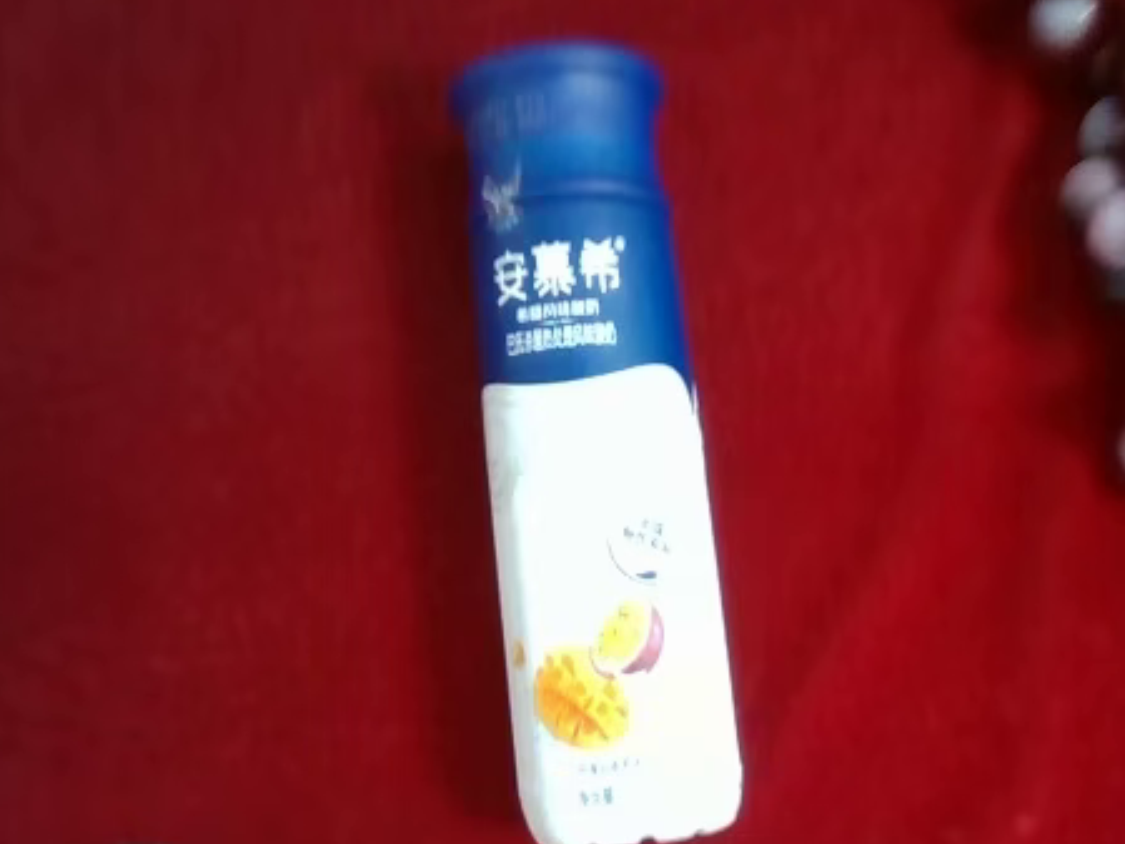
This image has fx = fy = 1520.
Query: Width of the bottle please. Report lengths in metres.
Result: Best guess: 0.047m.
Query: Please, the length of the bottle? Report lengths in metres.
Result: It measures roughly 0.170m.
Query: How far does the bottle lie from the point of view of this shot? Report lengths in metres.
Result: Approximately 0.323m.
